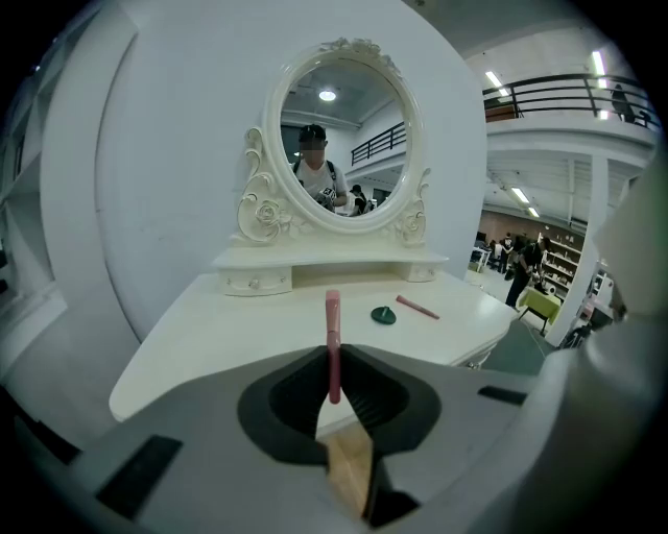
depth reading for point (342, 284) - 46.8 cm.
larger camera distance point (306, 250) or point (374, 138) - Point (374, 138).
point (332, 352) z-depth - 9.8 cm.
point (398, 220)-point (394, 307) closer to camera - Point (394, 307).
distance from camera to point (389, 153) - 363.6 cm.
Euclidean point (306, 250)–point (394, 307) - 27.7 cm.
